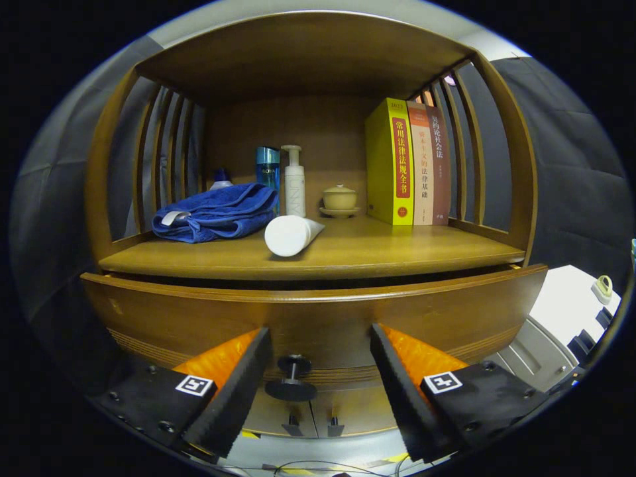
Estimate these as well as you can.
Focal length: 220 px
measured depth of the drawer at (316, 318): 0.136 m
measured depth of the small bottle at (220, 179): 0.463 m
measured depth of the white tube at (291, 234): 0.187 m
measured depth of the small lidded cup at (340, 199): 0.440 m
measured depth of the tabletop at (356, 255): 0.198 m
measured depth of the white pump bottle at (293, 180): 0.462 m
